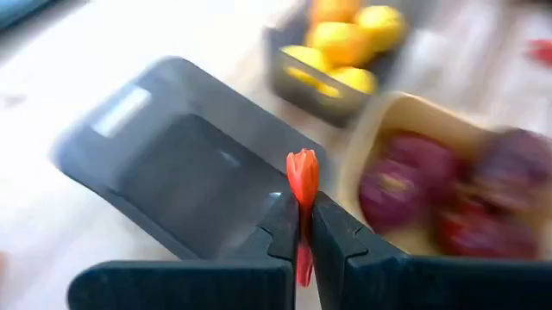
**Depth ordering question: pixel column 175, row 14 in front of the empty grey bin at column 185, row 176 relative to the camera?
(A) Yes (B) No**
B

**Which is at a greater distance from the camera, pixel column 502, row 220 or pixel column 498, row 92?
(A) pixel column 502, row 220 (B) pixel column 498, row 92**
B

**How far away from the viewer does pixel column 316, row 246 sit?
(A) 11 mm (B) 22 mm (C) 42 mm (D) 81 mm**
D

